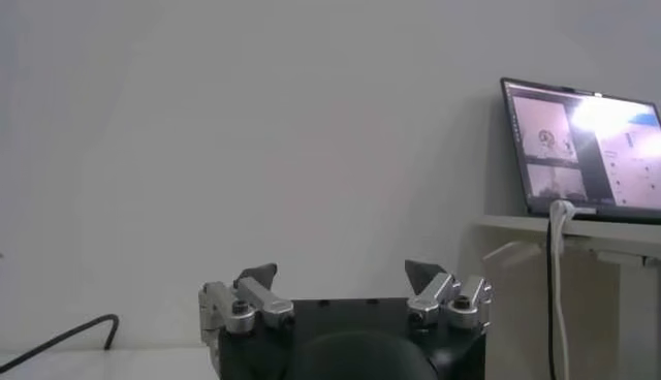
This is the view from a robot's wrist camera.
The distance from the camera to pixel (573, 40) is seven hundred three millimetres.
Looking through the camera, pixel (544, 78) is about six hundred eighty-one millimetres away.
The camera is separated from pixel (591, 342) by five hundred thirty-nine millimetres.
